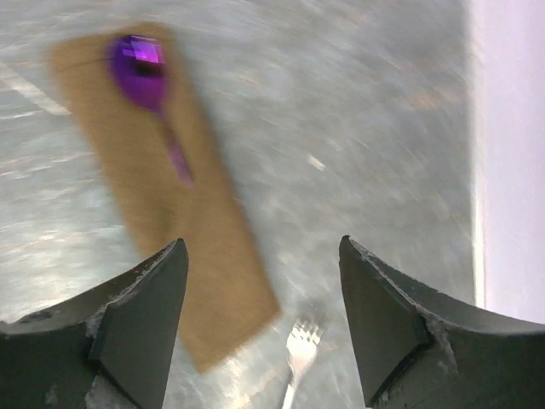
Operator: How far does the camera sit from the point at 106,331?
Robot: About 72mm.
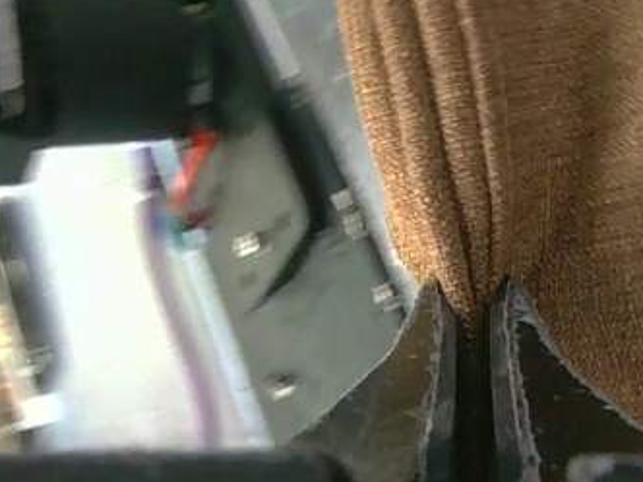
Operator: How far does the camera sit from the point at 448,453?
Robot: About 77mm.
